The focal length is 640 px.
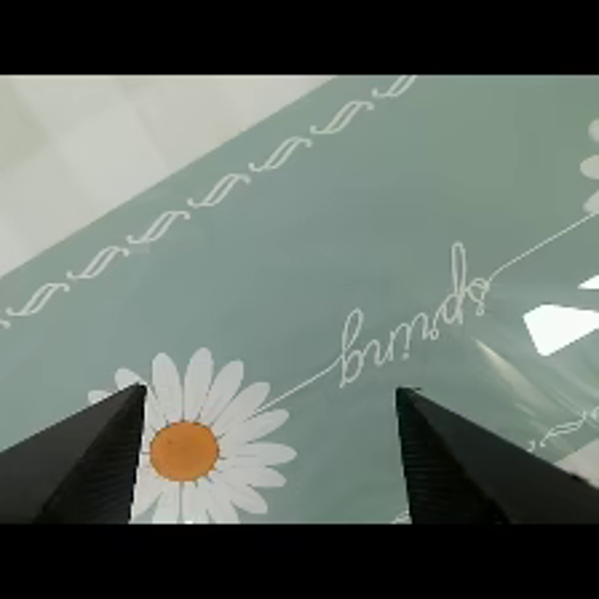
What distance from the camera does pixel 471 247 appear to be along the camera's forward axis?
34.3 cm

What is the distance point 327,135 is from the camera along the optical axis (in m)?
0.31

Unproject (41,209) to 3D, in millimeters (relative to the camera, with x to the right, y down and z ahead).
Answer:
(-113, -48, 305)

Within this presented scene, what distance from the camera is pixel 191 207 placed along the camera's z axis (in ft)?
1.03

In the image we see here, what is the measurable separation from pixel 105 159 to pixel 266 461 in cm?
18.5

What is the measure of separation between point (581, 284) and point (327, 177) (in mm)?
158

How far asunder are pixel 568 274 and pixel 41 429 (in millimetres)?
298

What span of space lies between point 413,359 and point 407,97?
140 mm

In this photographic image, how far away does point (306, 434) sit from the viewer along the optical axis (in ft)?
1.19

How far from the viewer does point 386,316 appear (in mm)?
349

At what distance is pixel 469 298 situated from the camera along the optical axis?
1.154 ft

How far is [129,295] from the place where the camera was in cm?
32.4

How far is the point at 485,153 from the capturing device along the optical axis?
328mm

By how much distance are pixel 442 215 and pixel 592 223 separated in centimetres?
8.5

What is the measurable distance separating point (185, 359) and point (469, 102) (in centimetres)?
19.4

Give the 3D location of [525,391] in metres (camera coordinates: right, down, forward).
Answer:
(0.144, 0.048, 0.375)

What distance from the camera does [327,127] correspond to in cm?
31.3

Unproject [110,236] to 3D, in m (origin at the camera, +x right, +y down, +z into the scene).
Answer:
(-0.082, -0.036, 0.314)
